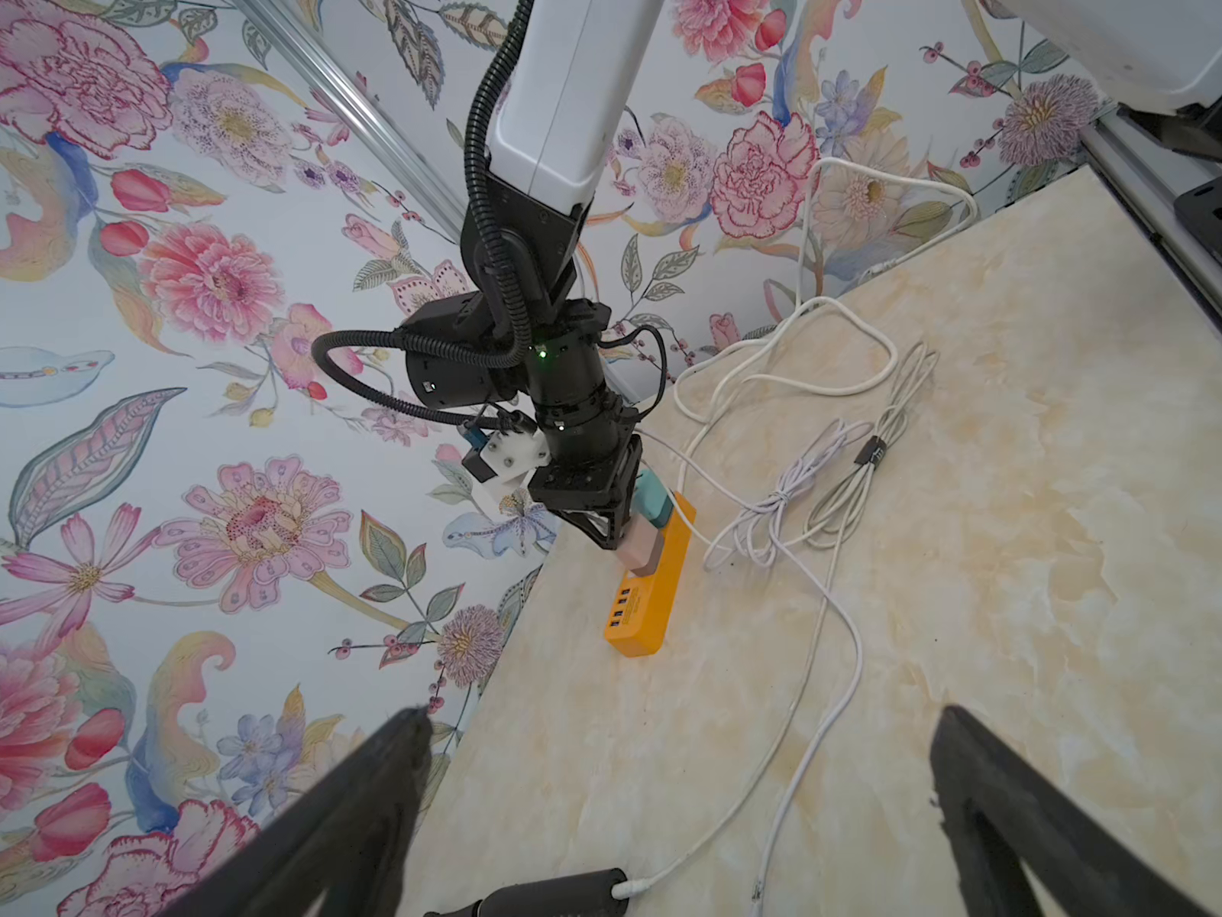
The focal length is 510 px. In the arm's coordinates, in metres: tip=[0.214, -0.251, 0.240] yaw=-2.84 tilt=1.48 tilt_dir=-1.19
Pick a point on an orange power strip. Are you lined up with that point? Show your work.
Orange power strip: pixel (647, 594)
Going straight down, the gripper lands: below the image
Offset right in the image: about -0.199 m
Offset up in the image: about 0.277 m
Image right, in the arm's axes = (cos(yaw), sin(yaw)) = (cos(-2.84), sin(-2.84)) = (-0.955, -0.297)
Image up, in the arm's axes = (-sin(yaw), cos(yaw)) = (0.297, -0.955)
Move = offset right * image right + offset up * image up = -0.199 * (-0.955, -0.297) + 0.277 * (0.297, -0.955) = (0.272, -0.205) m
Goal = tip + move = (0.214, -0.251) + (0.272, -0.205) = (0.486, -0.456) m
Length of the move = sqrt(0.272^2 + (-0.205)^2) = 0.341 m
Lined up (within 0.02 m)? 0.341 >= 0.02, so no
